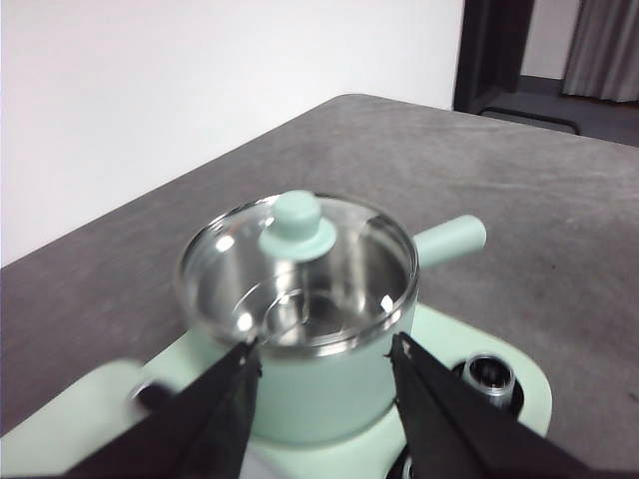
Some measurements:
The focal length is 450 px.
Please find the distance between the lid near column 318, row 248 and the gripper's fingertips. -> about 0.154 meters
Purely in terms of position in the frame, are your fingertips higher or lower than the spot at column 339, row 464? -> higher
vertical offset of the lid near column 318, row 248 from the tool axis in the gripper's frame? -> down by 0.033 meters
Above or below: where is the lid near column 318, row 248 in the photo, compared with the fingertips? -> above
